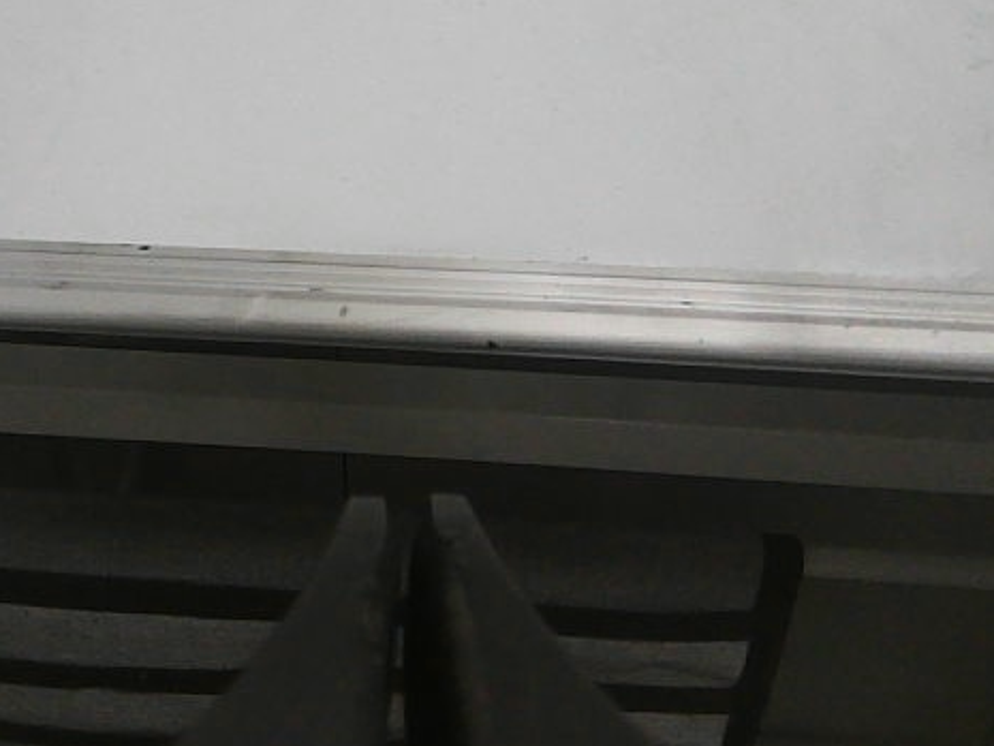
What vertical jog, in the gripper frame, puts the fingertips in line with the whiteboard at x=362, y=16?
up: 42 millimetres
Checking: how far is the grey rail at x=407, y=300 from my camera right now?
approx. 239 millimetres
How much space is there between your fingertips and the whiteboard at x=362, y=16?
approx. 157 millimetres
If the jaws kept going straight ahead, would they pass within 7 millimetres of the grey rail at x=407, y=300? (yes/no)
no
